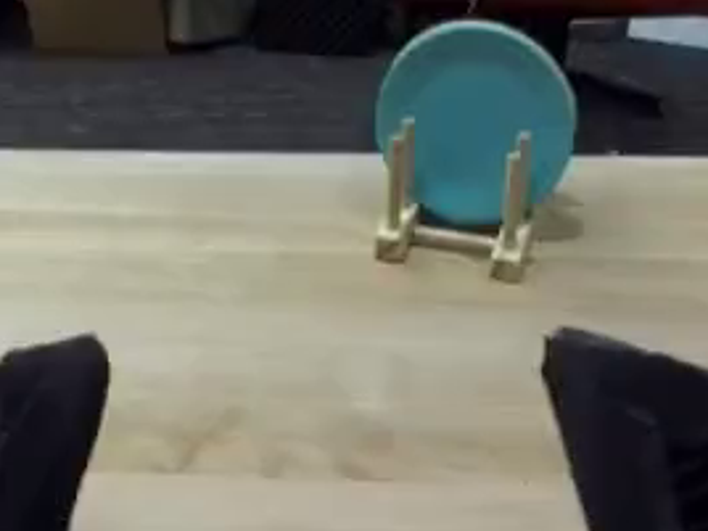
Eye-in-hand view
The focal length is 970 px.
how far away is point (x=125, y=265) from point (x=220, y=130)
(in centimetres) Digits only.
231.8

Point (x=220, y=342): less than 100 cm from camera?
Yes

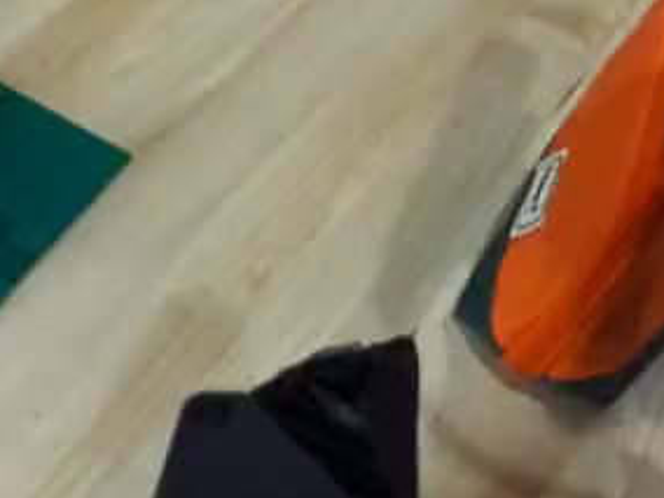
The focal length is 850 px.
how far away is point (x=503, y=220) from point (x=384, y=146)
(in centimetres) Digits only.
6.8

Point (x=541, y=372): less than 66 cm from camera?
Yes

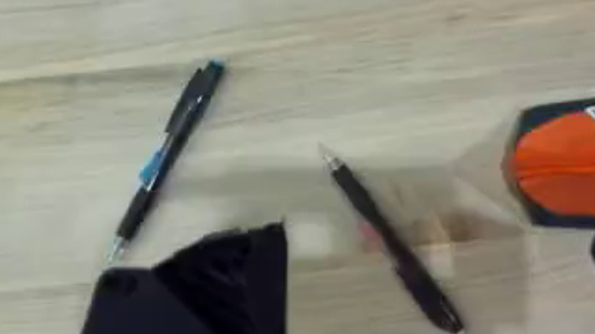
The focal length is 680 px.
how far away is point (x=304, y=101) from point (x=355, y=13)
(in centimetres) Digits only.
6.7

Point (x=21, y=187): less than 20 cm from camera?
No

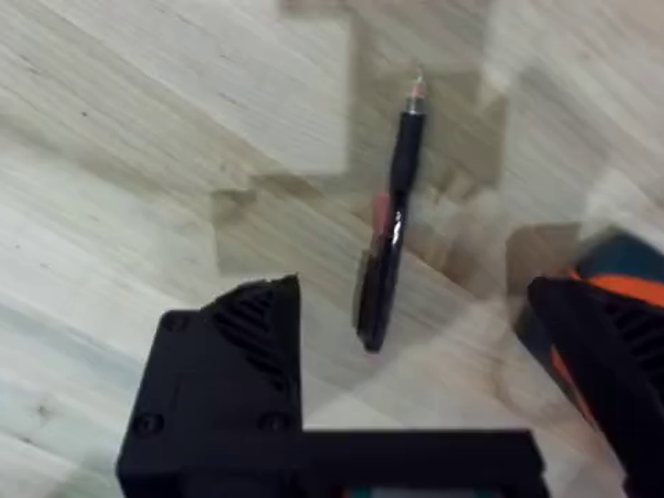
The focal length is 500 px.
how far away is point (x=554, y=42) from point (x=74, y=186)
(in centimetres) Digits only.
22.5

Point (x=418, y=114): less than 14 cm from camera?
No

